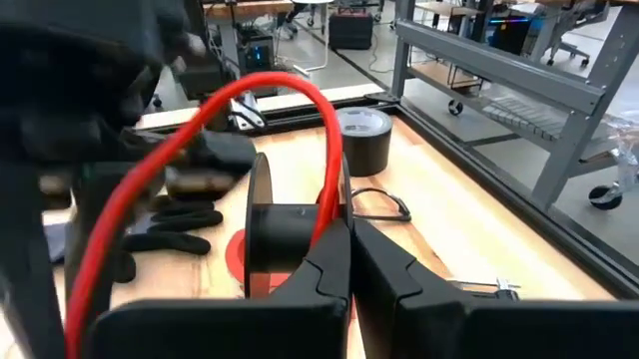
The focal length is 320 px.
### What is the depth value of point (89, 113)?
Approximately 5.1 in

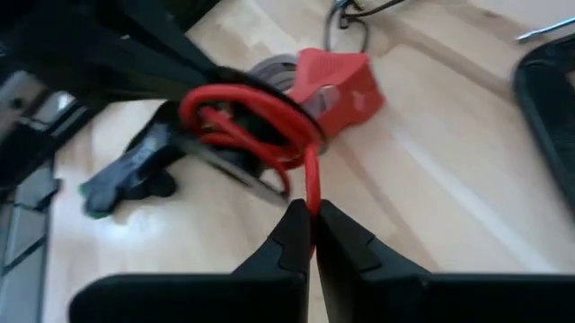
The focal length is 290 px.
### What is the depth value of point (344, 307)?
Approximately 2.8 in

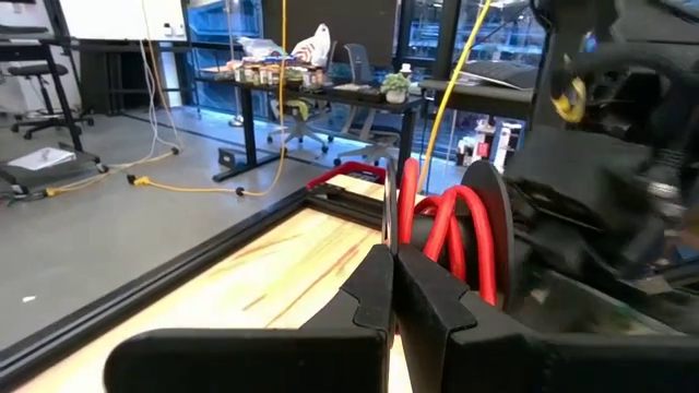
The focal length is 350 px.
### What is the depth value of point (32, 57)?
Approximately 102.5 in

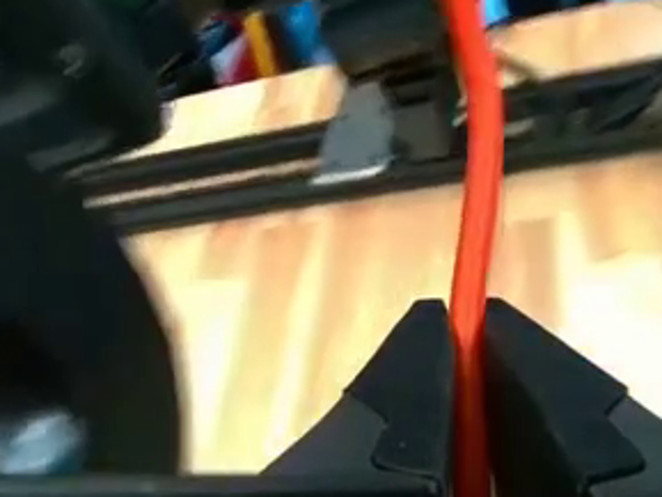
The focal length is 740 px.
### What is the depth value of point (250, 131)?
Approximately 24.2 in

